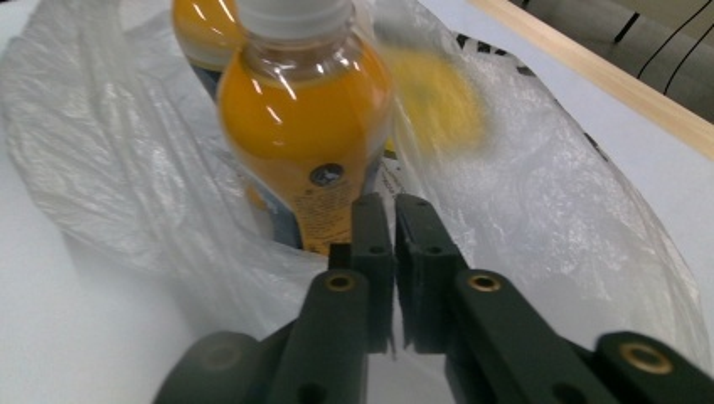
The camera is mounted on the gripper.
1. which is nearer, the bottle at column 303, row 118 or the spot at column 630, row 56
The bottle at column 303, row 118, I think.
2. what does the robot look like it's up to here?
it seems to be reaching toward some things in a plastic bag, maybe to take one out or put one in.
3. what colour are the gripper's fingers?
the gripper's fingers are black.
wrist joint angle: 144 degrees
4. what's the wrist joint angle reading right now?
the wrist joint angle reads 144 degrees.
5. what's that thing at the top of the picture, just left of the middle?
it's a bottle of orange-coloured drink.
